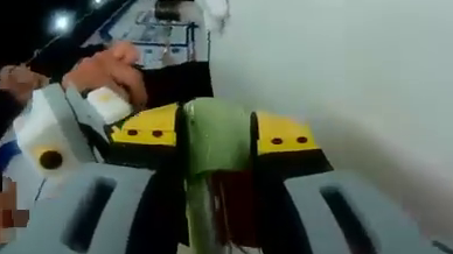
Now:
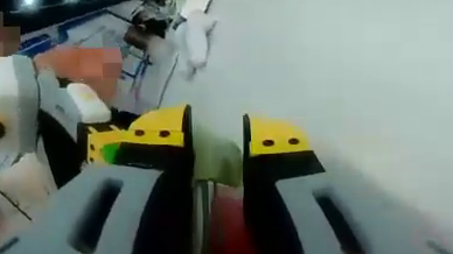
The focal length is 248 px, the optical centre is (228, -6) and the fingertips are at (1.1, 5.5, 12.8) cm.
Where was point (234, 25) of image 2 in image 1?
out of view
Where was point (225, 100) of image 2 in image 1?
[250, 51]
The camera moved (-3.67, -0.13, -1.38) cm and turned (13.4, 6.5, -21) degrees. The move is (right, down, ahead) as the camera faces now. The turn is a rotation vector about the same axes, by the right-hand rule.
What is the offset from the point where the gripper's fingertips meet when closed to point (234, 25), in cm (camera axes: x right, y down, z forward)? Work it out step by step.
Same point in image 1: out of view, so can't triangulate
Estimated depth: about 39.2 cm
Right of the camera = (x - centre x) * depth / focal length = (234 - 228) * 39.2 / 248 = 0.9 cm
Down from the camera = (y - centre y) * depth / focal length = (25 - (-6)) * 39.2 / 248 = 4.9 cm
Offset = (right, down, depth) - fingertips = (0.9, 4.9, 39.2) - (1.1, 5.5, 12.8) = (-0.2, -0.6, 26.4) cm
Would the fingertips close on that exact spot? no
